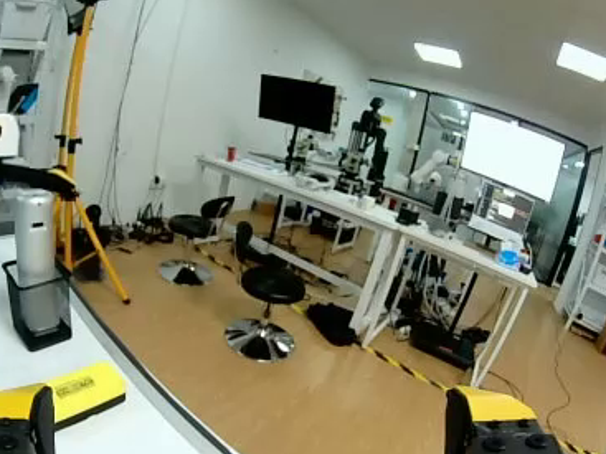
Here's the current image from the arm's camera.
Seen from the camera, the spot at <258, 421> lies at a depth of 49in.
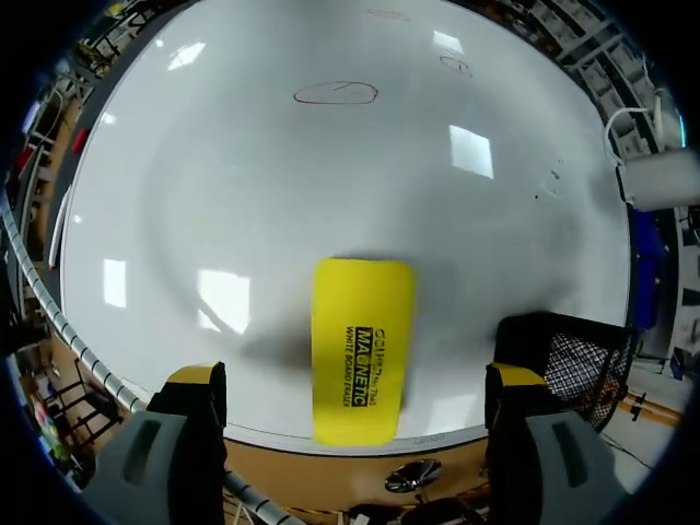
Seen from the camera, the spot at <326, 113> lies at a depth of 5in.
